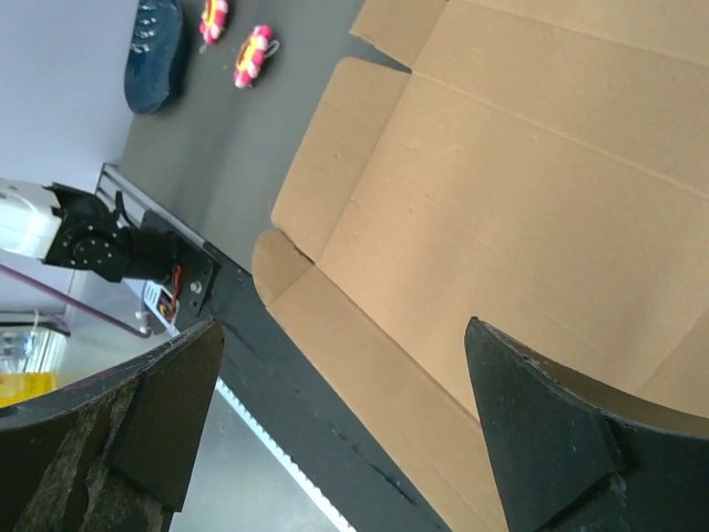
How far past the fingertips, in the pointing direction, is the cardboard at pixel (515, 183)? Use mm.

146 mm

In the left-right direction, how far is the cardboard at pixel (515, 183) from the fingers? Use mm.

Right by 110 mm

